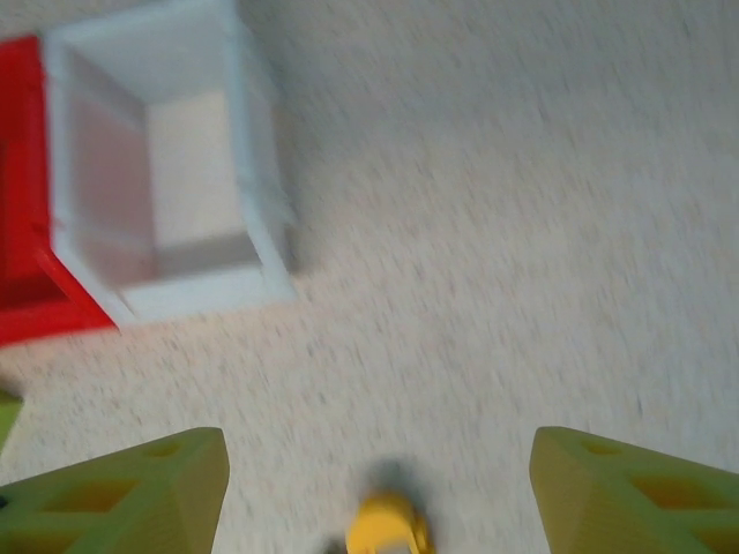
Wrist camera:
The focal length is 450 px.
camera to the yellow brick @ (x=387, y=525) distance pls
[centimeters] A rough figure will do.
Approximately 25 cm
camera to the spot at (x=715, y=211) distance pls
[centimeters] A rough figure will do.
Approximately 27 cm
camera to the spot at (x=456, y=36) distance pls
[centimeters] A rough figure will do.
Approximately 31 cm
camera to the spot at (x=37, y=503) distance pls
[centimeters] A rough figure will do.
Approximately 6 cm
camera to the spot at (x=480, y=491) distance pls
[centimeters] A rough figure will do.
Approximately 27 cm
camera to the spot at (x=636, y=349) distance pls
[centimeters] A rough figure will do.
Approximately 27 cm
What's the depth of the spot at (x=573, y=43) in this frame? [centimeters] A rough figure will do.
Approximately 30 cm
